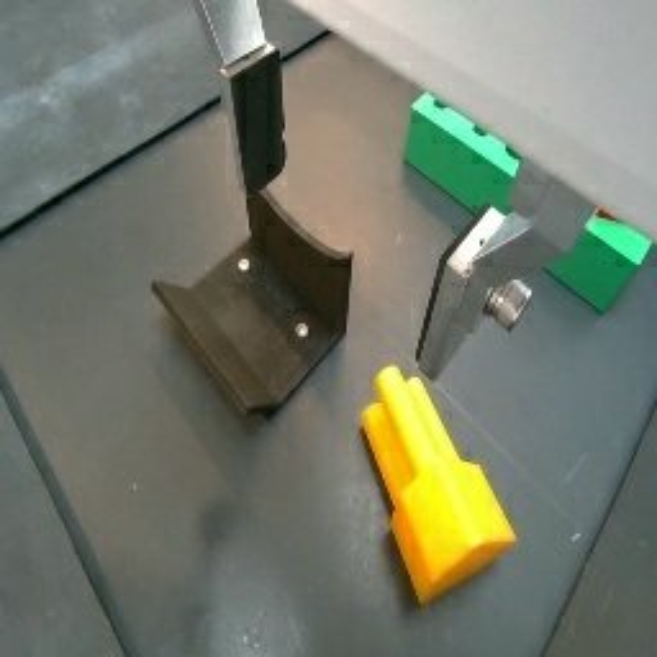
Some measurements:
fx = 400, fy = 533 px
- Can you tell how far the point at column 237, row 119 is from the camera? A rough figure will do.
- About 15 cm.
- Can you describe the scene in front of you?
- My two gripper fingers reach over a dark grey surface. Below them are a black bracket-like holder with two screws and a yellow piece with rounded prongs. A green notched object sits farther back, partly hidden by my gripper.
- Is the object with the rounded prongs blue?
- No, it's yellow.
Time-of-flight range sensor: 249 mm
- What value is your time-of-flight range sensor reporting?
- My time-of-flight range sensor is reporting 249 mm.
- What's the distance to the point at column 127, row 162 from the camera position? A rough figure will do.
- I'd estimate 44 cm.
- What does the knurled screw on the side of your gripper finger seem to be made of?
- Shiny metal.
